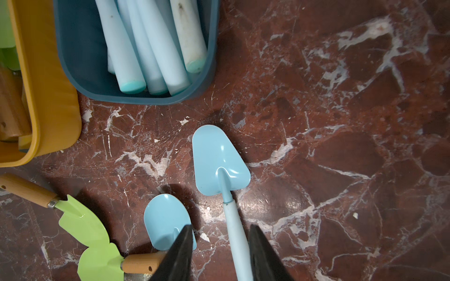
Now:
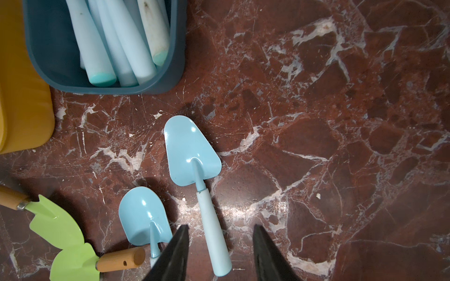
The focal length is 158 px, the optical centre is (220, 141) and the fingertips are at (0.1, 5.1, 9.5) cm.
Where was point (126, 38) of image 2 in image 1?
[158, 43]
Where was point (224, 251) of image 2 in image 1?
[249, 263]
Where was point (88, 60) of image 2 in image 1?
[119, 67]
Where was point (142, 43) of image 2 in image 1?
[174, 48]
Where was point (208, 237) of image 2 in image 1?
[233, 248]
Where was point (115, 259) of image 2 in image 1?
[140, 263]
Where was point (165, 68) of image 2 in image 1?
[202, 78]
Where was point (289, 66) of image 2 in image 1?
[332, 73]
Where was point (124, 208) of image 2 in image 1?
[149, 213]
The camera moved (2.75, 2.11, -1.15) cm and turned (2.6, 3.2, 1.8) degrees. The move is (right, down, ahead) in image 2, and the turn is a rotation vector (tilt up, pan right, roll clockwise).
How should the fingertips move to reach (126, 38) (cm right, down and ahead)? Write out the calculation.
In image 1: (158, 43)
Lens distortion: small
With the camera's turn undone = (158, 43) rotated by (-2.6, -3.2, -1.8) degrees = (146, 53)
Parallax in x = 146 − 126 = 20 px
Pixels from centre = 146 − 220 = -74 px
Depth = (focal length × move right − pixels from centre × move ahead) ÷ parallax = (158 × 2.75 − (-74) × (-1.15)) ÷ 20 = (434.5 − 85.1) ÷ 20 = 349.4 ÷ 20 = 17.5 cm
Right of the camera ≈ -10.4 cm
Down from the camera ≈ -10.7 cm
From the fingertips = (right, down, depth) − fingertips = (-10.4, -10.7, 17.5) − (0.1, 5.1, 9.5) = (-10.5, -15.8, 8.0) cm
Would the fingertips close on that exact spot? no
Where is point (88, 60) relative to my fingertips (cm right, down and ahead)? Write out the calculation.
In image 1: (119, 67)
Lens distortion: small
With the camera's turn undone = (119, 67) rotated by (-2.6, -3.2, -1.8) degrees = (106, 76)
Parallax in x = 106 − 88 = 18 px
Pixels from centre = 106 − 220 = -114 px
Depth = (focal length × move right − pixels from centre × move ahead) ÷ parallax = (158 × 2.75 − (-114) × (-1.15)) ÷ 18 = (434.5 − 131.1) ÷ 18 = 303.4 ÷ 18 = 16.9 cm
Right of the camera ≈ -14.1 cm
Down from the camera ≈ -8.0 cm
From the fingertips = (right, down, depth) − fingertips = (-14.1, -8.0, 16.9) − (0.1, 5.1, 9.5) = (-14.2, -13.1, 7.4) cm
Would the fingertips close on that exact spot? no
